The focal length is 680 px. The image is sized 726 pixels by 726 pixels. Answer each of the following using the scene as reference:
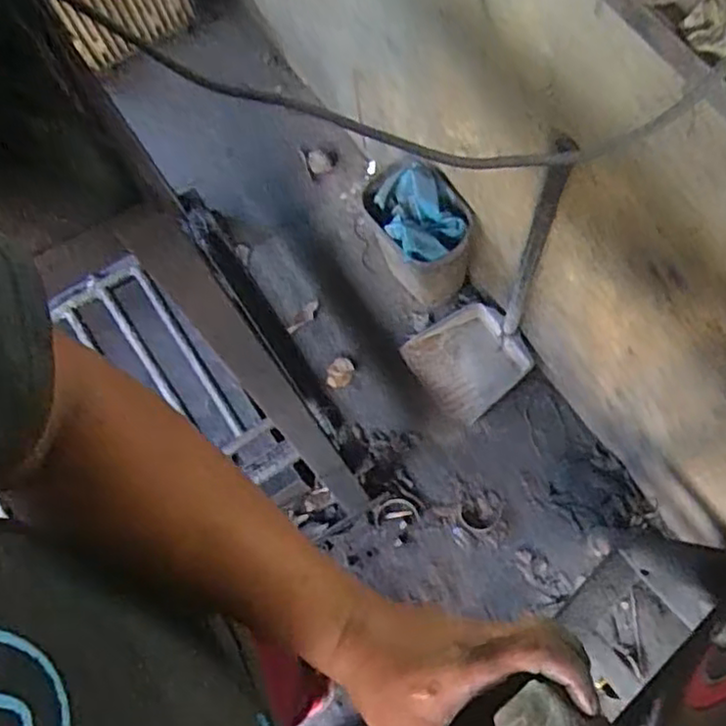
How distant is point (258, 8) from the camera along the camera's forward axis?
183.0 centimetres

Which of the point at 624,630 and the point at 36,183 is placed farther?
the point at 624,630

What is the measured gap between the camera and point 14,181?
0.594 meters

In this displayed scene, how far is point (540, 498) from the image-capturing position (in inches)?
51.21

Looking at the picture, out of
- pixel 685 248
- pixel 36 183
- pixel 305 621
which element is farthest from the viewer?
pixel 685 248

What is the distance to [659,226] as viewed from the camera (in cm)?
78.8

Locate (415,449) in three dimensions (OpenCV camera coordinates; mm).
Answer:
(114, 182, 1396)

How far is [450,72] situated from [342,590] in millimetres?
953

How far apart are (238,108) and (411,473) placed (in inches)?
36.48

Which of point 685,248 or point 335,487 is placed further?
point 335,487

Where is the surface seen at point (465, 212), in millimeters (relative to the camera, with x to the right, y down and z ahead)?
(196, -278, 1268)

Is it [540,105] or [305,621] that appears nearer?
[305,621]

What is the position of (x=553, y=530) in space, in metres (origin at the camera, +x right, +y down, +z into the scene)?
(0.376, 0.331, 1.278)

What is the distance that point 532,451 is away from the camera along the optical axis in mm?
1342

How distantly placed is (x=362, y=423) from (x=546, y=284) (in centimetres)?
49.9

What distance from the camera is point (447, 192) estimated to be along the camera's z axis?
1257 millimetres

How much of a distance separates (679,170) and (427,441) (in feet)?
2.668

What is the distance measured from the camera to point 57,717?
0.704 feet

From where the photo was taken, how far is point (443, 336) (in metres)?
1.437

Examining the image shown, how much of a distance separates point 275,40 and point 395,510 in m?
1.305

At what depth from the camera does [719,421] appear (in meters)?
0.888

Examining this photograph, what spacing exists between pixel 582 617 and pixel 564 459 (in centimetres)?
43.3

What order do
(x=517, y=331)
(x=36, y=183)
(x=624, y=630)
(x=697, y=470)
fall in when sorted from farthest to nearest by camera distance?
(x=517, y=331) → (x=624, y=630) → (x=697, y=470) → (x=36, y=183)
